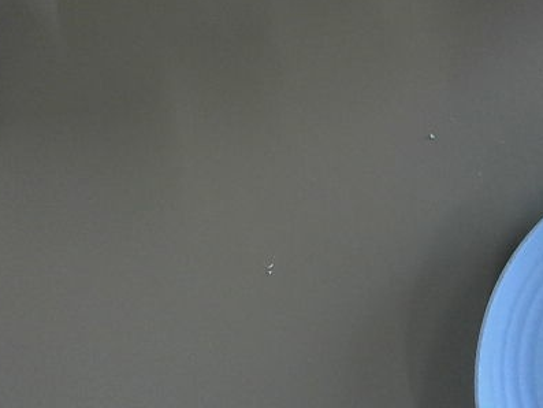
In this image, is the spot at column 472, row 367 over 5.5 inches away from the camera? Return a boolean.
True
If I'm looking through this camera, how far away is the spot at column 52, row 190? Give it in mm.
349 millimetres
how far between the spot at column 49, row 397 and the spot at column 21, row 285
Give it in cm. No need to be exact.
6 centimetres
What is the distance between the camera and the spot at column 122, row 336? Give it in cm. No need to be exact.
35 centimetres
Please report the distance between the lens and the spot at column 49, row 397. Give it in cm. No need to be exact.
35 centimetres
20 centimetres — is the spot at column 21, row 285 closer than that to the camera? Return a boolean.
False
